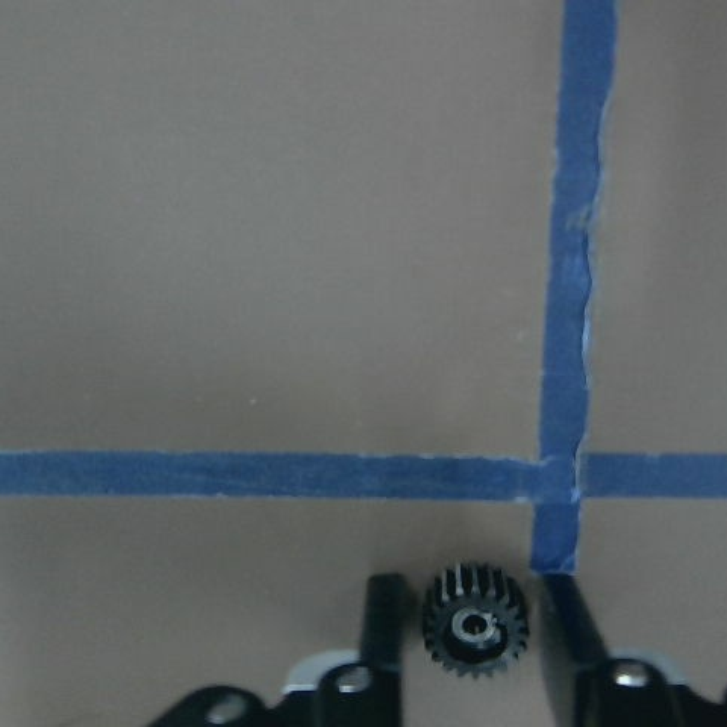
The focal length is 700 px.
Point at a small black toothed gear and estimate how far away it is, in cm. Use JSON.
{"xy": [476, 614], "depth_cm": 14.5}
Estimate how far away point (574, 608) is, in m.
0.14
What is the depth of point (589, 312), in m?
0.14
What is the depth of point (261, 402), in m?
0.14
